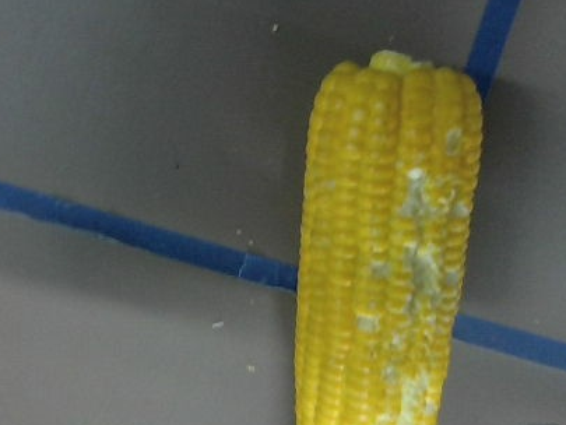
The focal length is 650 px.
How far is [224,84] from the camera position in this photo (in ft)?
0.737

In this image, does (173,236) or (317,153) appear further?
(173,236)

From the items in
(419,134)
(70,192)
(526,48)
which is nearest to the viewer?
(419,134)

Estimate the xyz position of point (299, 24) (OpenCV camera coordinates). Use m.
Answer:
(0.006, -0.063, 0.219)

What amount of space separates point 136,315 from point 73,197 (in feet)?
0.164

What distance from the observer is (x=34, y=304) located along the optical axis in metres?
0.246

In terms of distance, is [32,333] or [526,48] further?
[32,333]

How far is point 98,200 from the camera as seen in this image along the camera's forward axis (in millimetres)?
236

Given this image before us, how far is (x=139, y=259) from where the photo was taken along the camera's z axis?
240 mm

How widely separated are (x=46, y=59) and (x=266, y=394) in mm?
147

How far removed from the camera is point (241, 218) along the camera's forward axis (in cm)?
23.5

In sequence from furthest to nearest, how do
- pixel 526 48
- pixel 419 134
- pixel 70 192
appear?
1. pixel 70 192
2. pixel 526 48
3. pixel 419 134

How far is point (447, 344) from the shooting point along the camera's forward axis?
204mm

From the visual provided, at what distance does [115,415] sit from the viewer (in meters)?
0.255

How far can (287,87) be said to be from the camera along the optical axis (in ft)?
0.734

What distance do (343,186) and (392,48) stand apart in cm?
6.1

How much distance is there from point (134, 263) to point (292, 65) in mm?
93

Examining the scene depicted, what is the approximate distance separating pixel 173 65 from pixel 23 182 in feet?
0.234

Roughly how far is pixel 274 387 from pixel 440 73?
0.134m

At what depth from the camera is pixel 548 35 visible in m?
0.215

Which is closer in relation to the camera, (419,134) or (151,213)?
(419,134)

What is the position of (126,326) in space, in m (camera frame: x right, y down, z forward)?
(-0.060, 0.043, 0.246)

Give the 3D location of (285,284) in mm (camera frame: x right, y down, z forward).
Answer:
(1, 27, 239)
